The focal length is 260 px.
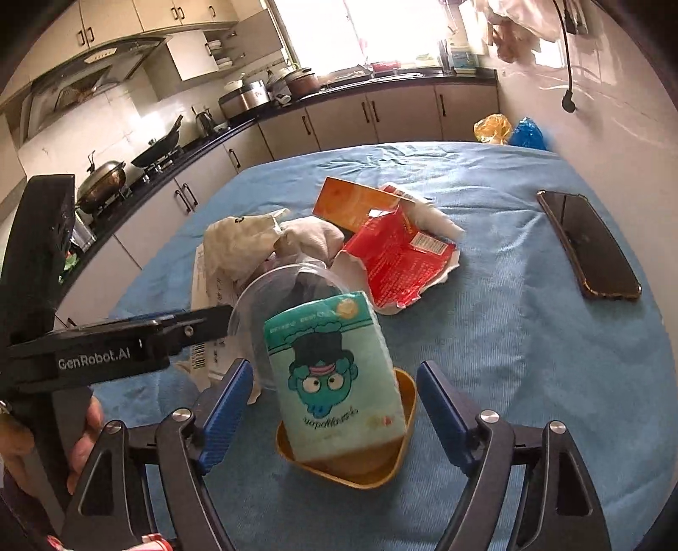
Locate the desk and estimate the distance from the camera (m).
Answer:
[530,339], 0.132 m

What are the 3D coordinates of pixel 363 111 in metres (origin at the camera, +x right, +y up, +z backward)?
(0.159, 0.971, -1.145)

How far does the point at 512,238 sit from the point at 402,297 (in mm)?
128

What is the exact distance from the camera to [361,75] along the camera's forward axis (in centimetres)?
129.9

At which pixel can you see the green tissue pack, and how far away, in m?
(335,377), 0.113 m

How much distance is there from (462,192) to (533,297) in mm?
160

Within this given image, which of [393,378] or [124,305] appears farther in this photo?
[124,305]

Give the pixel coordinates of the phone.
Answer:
[589, 242]

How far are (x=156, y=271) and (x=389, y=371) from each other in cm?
39.1

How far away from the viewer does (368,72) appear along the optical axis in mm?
1238

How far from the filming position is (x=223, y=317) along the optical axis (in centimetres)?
13.6

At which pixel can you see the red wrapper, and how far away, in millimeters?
(394, 259), 196 millimeters

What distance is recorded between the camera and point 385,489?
0.105 metres

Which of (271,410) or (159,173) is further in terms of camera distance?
(159,173)

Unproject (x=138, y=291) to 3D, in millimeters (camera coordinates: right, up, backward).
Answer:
(-305, 2, -324)

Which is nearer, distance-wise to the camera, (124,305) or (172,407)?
(172,407)

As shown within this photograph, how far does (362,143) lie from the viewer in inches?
51.25

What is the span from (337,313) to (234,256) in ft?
0.211

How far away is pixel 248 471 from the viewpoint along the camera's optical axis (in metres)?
0.128

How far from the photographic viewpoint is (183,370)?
0.138m

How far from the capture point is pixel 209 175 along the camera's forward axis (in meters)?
1.105
